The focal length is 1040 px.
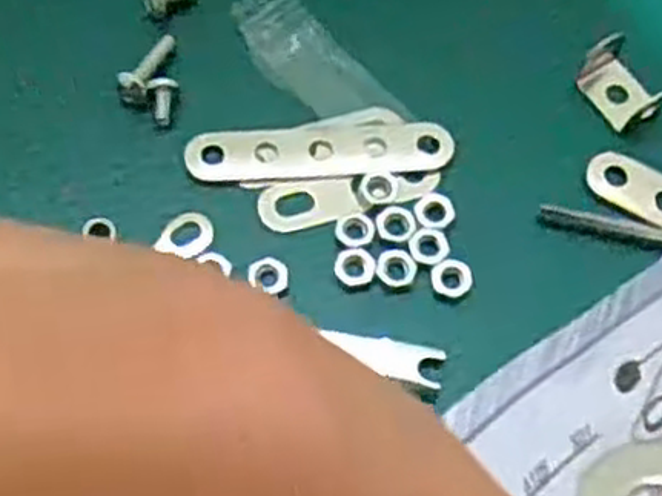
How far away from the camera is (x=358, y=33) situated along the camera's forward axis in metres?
0.206

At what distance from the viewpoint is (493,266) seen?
0.188 metres

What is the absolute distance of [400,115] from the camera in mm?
200

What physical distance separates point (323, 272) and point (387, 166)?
2.4cm

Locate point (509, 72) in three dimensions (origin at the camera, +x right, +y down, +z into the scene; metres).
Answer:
(0.035, -0.034, 0.206)

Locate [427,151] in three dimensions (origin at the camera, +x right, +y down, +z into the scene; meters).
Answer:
(0.018, -0.018, 0.196)

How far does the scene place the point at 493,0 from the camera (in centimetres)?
21.2

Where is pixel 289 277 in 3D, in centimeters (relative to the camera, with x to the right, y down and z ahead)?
(-0.7, 0.5, 18.4)

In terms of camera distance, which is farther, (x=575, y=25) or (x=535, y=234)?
(x=575, y=25)

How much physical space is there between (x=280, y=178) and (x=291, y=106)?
0.050 feet

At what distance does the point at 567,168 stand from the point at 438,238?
0.029 metres

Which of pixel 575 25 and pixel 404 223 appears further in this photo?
pixel 575 25

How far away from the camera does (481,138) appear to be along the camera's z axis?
0.199 metres

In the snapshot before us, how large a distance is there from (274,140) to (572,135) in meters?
0.056

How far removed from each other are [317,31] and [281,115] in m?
0.020

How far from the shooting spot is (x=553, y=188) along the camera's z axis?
0.195m

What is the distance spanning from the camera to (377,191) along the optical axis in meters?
0.192

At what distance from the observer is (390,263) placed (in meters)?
0.187

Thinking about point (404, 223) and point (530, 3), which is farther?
point (530, 3)

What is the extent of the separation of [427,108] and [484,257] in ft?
0.107

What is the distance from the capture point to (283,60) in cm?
20.2
